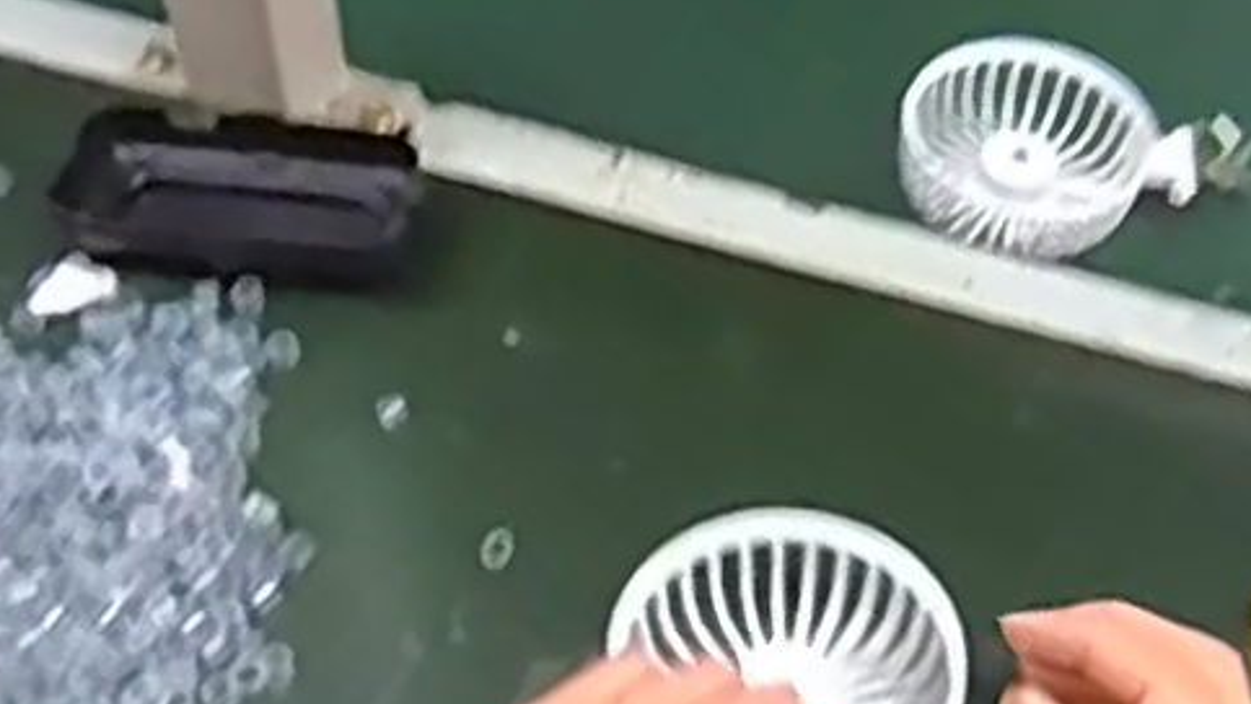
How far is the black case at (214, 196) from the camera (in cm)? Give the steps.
Opposite edges: (54, 180), (416, 210)
Real size ≈ 11.7 cm
Apparent size = √((416 - 54)² + (210 - 180)²) = 363 px
Focal length ≈ 1640 px
Distance from the camera = focal length · real size / apparent size = 1640 · 11.7 / 363 = 52.9 cm
